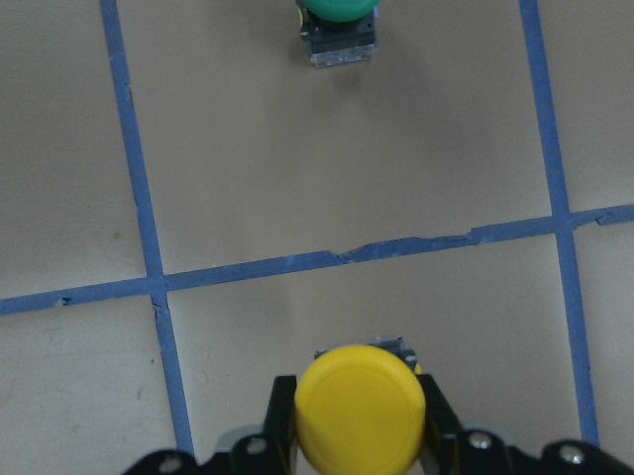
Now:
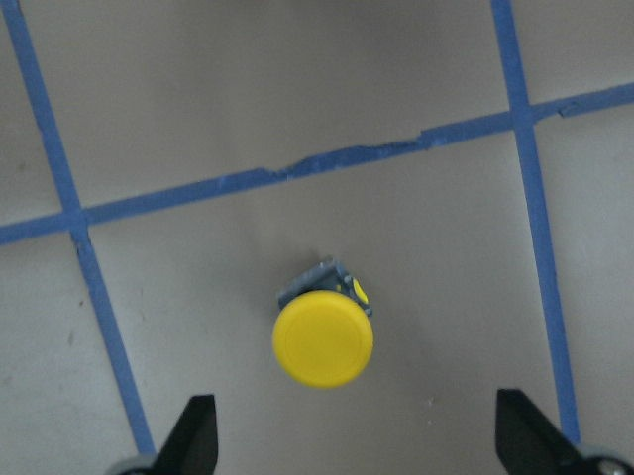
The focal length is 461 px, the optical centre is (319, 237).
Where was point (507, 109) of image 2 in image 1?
[550, 214]
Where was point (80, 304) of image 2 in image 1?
[152, 362]
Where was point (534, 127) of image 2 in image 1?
[573, 231]
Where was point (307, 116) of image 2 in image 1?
[371, 209]
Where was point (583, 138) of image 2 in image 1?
[618, 244]
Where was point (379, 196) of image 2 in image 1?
[431, 283]
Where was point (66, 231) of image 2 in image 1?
[148, 294]
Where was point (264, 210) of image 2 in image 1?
[326, 288]
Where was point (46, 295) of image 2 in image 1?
[121, 351]
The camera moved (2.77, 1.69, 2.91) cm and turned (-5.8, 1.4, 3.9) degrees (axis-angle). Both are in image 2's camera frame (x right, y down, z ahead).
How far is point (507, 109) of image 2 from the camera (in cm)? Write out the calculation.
Same point in image 1: (550, 214)
Lens distortion: small
Corrected for the turn = (550, 214) rotated by (5.8, -1.4, -3.9) degrees = (535, 152)
Disparity in y = 152 − 109 = 43 px
Pixels from centre = 152 − 237 = -85 px
Depth = (focal length × move down − pixels from centre × move ahead) / disparity = (461 × 1.69 − (-85) × 2.91) / 43 = (779.09 − (-247.35)) / 43 = 1026.44 / 43 = 23.9 cm
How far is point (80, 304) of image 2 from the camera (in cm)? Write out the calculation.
Same point in image 1: (152, 362)
Lens distortion: small
Corrected for the turn = (152, 362) rotated by (5.8, -1.4, -3.9) degrees = (150, 325)
Disparity in x = 150 − 80 = 70 px
Pixels from centre = 150 − 319 = -169 px
Depth = (focal length × move right − pixels from centre × move ahead) / disparity = (461 × 2.77 − (-169) × 2.91) / 70 = (1276.97 − (-491.79)) / 70 = 1768.76 / 70 = 25.3 cm
